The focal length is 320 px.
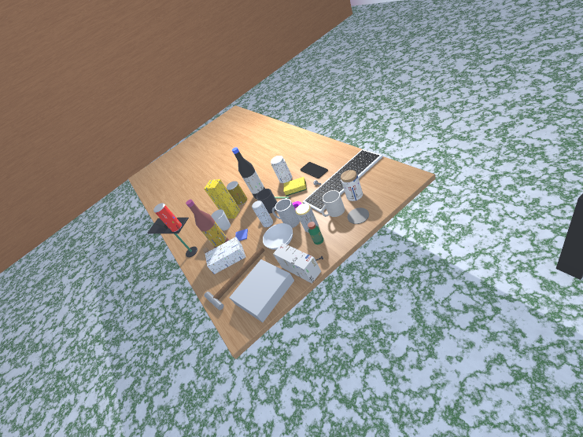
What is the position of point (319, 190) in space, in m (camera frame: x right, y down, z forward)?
(0.135, -0.135, 1.548)

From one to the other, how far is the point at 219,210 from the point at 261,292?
0.573m

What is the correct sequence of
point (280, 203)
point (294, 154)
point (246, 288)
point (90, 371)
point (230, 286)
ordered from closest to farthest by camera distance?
point (246, 288), point (230, 286), point (280, 203), point (294, 154), point (90, 371)

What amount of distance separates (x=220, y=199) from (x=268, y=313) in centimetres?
65.0

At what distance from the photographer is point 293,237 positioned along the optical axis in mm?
1415

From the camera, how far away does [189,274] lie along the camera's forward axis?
1.490 m

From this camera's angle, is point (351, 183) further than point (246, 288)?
Yes

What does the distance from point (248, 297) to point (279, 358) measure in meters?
0.771

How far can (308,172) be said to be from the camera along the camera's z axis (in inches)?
66.84

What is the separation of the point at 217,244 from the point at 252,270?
0.935 feet

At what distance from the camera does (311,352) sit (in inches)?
69.06

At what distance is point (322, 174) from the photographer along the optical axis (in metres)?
1.644

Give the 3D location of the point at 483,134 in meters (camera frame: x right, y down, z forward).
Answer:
(1.447, -0.639, 2.453)

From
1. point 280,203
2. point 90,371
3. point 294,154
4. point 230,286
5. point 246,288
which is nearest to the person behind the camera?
point 246,288

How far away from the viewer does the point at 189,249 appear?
157.5 cm

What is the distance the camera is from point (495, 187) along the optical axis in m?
2.079

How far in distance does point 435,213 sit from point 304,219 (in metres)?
1.169

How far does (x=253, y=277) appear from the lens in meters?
1.266

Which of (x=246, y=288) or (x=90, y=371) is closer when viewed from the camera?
(x=246, y=288)

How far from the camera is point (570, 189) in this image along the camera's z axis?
6.186ft

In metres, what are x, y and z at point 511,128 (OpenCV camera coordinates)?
(1.609, -0.661, 2.390)

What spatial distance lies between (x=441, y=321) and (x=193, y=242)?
1.320 metres

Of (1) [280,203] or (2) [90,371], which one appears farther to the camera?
(2) [90,371]
